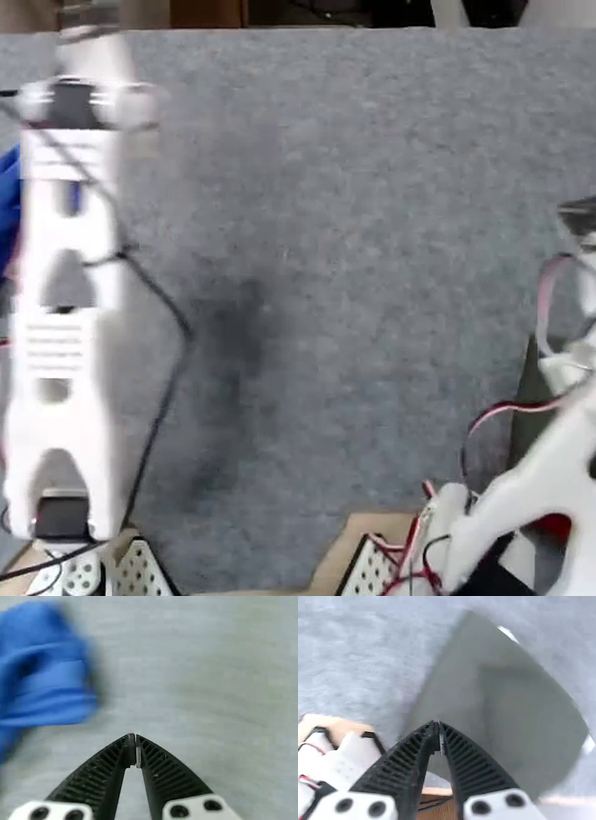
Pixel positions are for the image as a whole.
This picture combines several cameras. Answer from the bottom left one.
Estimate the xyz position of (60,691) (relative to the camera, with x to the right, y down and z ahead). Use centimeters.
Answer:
(-7.6, -1.3, 19.3)

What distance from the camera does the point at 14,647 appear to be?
0.635 feet

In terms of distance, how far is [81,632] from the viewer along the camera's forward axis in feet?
0.649

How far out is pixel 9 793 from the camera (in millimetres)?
204

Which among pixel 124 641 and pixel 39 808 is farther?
pixel 124 641

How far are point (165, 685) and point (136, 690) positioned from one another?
28mm

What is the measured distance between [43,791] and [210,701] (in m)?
0.183

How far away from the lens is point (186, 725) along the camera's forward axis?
8.13 inches

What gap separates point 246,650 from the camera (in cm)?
20.4

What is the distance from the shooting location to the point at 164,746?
207mm

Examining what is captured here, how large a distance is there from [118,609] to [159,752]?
0.475ft

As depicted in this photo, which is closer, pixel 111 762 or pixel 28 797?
pixel 111 762

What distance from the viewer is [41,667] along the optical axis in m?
0.196

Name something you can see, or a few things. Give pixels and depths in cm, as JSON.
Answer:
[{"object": "blue shirt", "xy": [42, 685], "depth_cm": 19.4}]

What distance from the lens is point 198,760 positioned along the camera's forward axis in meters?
0.210

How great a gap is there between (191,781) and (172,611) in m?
0.161

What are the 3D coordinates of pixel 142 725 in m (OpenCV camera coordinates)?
(-0.001, 0.020, 0.204)

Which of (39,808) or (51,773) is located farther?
(51,773)
